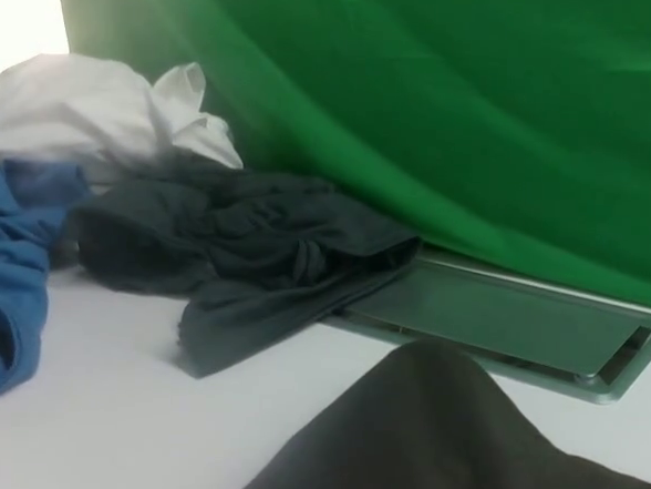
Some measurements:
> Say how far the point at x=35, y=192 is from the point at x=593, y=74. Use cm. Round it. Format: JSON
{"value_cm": 45}
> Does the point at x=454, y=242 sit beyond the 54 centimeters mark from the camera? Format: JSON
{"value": true}
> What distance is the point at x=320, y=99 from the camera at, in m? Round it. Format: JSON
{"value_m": 0.83}
